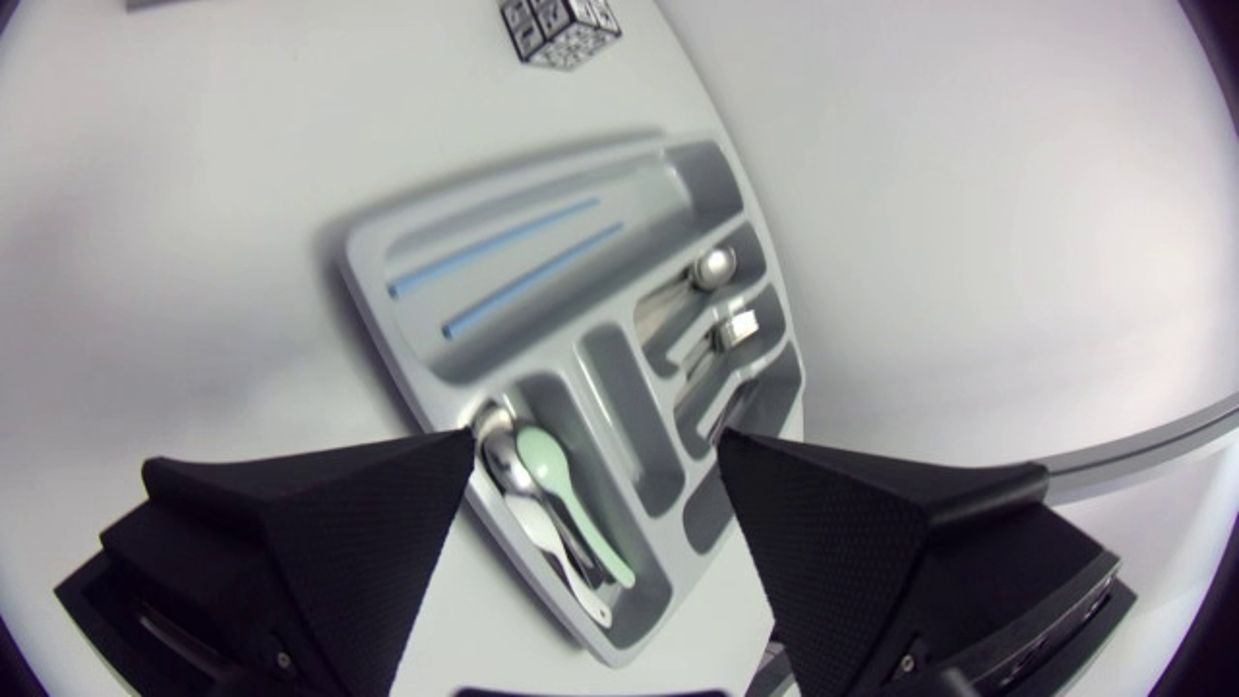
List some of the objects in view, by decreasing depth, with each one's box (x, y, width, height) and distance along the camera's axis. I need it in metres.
- metal spoon: [635, 246, 103, 97], 0.400 m
- black and white cube: [499, 0, 122, 70], 0.264 m
- gray cutlery tray: [343, 137, 460, 529], 0.249 m
- mint green spoon: [515, 426, 120, 163], 0.216 m
- blue chopstick: [441, 223, 182, 116], 0.215 m
- metal spoon: [503, 494, 109, 133], 0.206 m
- metal spoon: [480, 428, 122, 159], 0.201 m
- blue chopstick: [387, 197, 213, 101], 0.200 m

